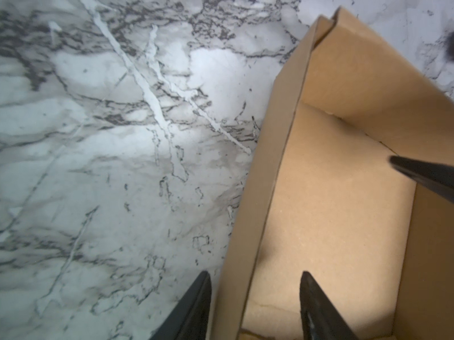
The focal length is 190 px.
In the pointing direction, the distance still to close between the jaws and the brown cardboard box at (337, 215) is 0.04 m.
